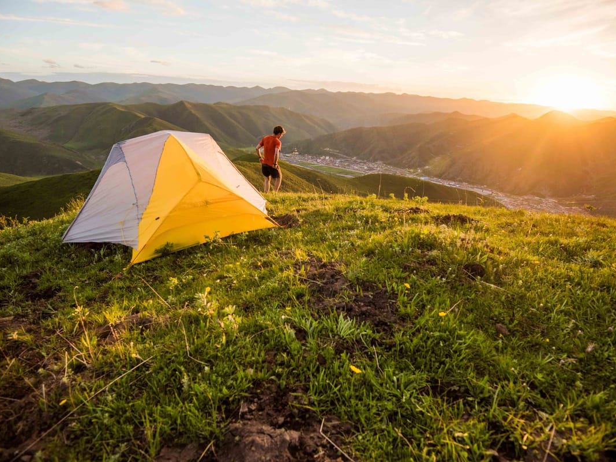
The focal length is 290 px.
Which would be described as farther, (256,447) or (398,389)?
(398,389)

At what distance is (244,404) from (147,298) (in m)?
3.12

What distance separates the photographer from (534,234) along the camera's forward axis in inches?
279

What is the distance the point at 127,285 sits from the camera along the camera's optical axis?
5732mm

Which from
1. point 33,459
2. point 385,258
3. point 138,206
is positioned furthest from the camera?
point 138,206

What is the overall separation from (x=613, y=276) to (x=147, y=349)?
22.5ft

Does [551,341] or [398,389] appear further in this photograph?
[551,341]

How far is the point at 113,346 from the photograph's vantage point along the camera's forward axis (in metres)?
3.51

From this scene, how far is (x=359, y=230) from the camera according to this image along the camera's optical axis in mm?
7033

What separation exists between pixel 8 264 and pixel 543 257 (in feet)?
39.2

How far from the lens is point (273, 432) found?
2.56 meters

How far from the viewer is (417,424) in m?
2.67

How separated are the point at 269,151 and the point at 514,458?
1280 centimetres

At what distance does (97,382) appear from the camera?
3.04 m

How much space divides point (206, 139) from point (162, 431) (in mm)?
9596

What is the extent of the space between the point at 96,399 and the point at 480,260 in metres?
5.58

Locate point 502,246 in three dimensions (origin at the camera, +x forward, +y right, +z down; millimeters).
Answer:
(5921, 3917, 314)

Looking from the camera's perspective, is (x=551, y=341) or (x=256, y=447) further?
(x=551, y=341)

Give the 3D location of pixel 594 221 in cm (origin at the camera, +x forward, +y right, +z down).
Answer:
(828, 805, -26)

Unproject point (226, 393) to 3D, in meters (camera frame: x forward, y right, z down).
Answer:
(2.87, -0.80, 1.60)

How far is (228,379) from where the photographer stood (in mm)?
3042

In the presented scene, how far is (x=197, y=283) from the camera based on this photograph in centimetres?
526

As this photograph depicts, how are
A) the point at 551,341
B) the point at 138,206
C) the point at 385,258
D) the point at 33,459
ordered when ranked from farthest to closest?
1. the point at 138,206
2. the point at 385,258
3. the point at 551,341
4. the point at 33,459
